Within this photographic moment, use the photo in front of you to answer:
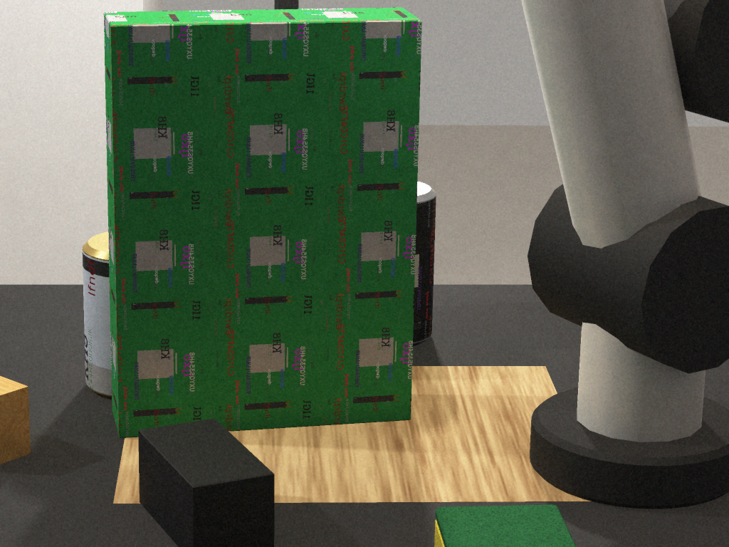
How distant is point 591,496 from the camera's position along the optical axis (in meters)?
1.196

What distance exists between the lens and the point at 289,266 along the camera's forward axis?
4.189 ft

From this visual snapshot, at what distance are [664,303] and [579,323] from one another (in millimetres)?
88

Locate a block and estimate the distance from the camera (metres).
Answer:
(206,486), 1.091 metres

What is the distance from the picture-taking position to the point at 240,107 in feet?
4.060

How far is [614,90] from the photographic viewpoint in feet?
3.664

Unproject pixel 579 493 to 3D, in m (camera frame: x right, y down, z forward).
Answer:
(0.136, 0.140, 1.201)

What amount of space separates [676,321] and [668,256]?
0.044 m

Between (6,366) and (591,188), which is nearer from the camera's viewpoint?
(591,188)

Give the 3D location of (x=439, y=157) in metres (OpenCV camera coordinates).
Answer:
(0.218, -0.335, 5.472)

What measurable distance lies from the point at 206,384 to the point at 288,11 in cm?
25.9

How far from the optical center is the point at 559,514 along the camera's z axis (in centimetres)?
109.6

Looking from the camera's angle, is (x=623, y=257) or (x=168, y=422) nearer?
(x=623, y=257)

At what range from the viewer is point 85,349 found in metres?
1.365

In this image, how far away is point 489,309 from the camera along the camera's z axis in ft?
5.168

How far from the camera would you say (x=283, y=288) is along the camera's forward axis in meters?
1.280

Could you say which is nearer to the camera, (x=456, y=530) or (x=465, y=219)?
(x=456, y=530)

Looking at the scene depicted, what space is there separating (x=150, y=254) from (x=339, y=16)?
0.201 metres
